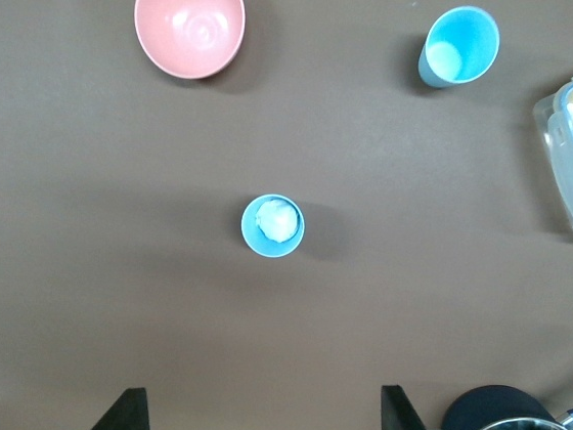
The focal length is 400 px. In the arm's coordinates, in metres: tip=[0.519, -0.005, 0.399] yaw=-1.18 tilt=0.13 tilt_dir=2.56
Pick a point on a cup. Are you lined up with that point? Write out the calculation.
Cup: at (272, 219)
Where the gripper would land: (312, 234)
Offset right in the image ≈ -0.057 m
Offset up in the image ≈ 0.021 m
Image right, in the arm's axes = (cos(yaw), sin(yaw)) = (cos(-1.18), sin(-1.18)) = (0.381, -0.925)
Image up, in the arm's axes = (-sin(yaw), cos(yaw)) = (0.925, 0.381)
Move = offset right · image right + offset up · image up = -0.057 · (0.381, -0.925) + 0.021 · (0.925, 0.381) = (-0.002, 0.061) m
Goal = tip + move = (0.519, -0.005) + (-0.002, 0.061) = (0.517, 0.056) m
Distance to move = √((-0.002)² + 0.061²) = 0.061 m
Lined up (within 0.02 m)? 0.061 ≥ 0.02, so no
